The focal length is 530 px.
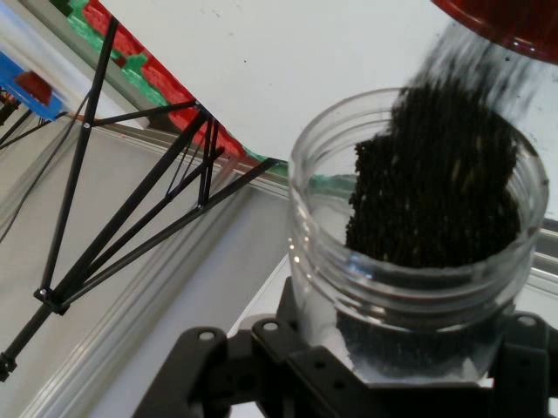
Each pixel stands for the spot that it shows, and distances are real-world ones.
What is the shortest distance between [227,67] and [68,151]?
7.053ft

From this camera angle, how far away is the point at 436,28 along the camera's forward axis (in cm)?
33.5

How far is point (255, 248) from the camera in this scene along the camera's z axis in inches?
42.00

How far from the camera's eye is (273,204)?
112.2 cm

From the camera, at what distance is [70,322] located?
1.39 m

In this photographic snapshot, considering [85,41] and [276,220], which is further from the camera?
[85,41]

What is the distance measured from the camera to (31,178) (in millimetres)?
2665

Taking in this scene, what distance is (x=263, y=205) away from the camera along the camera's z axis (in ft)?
3.75

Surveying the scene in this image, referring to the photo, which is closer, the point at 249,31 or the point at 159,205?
the point at 249,31

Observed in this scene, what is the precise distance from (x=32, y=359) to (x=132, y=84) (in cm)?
76.6

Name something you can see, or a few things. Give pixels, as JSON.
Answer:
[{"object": "clear plastic jar", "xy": [418, 252]}]

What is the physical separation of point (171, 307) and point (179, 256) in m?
0.11

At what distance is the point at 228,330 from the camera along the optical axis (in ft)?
3.16

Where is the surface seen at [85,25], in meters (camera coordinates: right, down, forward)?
(-0.393, -0.376, 1.085)

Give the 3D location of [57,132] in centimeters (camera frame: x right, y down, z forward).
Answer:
(-119.3, -41.6, 286.4)

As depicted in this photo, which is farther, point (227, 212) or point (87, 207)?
point (87, 207)

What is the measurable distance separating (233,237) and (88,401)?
44.9 centimetres

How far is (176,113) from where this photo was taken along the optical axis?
1241 millimetres
